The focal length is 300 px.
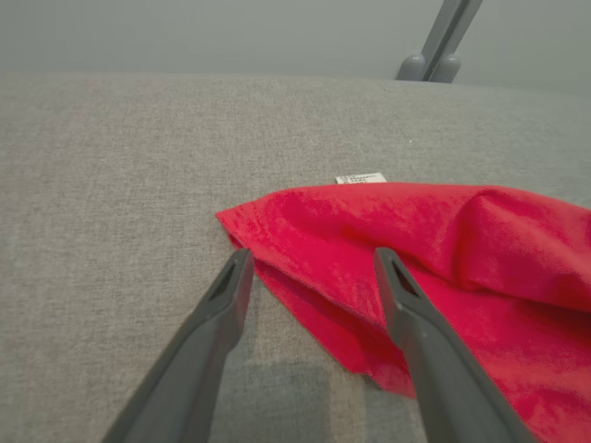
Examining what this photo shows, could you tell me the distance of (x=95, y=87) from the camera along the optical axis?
202mm

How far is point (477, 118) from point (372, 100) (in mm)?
87

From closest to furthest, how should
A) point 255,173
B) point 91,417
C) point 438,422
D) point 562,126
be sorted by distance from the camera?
point 438,422, point 91,417, point 255,173, point 562,126

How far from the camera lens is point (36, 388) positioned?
0.338ft

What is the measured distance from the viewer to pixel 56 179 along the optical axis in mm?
153

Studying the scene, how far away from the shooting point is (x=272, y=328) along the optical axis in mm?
120

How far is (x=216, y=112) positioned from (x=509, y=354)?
0.200m

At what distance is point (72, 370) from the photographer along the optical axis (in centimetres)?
10.7

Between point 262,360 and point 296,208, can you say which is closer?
point 262,360

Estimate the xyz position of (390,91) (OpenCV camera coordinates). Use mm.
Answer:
(76, -104, 239)

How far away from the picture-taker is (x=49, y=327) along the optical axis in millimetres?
114

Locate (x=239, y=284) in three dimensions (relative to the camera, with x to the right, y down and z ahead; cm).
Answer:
(-1.6, 1.8, 8.7)

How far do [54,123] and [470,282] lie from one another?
22.9 centimetres

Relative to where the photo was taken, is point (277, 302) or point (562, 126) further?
point (562, 126)

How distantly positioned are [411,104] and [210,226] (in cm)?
18.1

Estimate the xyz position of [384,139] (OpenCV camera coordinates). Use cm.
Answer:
(5.9, -5.4, 19.7)

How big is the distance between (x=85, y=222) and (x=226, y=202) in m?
0.062

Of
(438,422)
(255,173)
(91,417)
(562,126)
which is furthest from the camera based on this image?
(562,126)

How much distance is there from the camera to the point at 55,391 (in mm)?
103

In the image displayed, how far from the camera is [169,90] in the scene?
207 mm

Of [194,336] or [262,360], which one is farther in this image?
[262,360]

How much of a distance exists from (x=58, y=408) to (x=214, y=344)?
0.075 meters

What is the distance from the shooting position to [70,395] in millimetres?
102
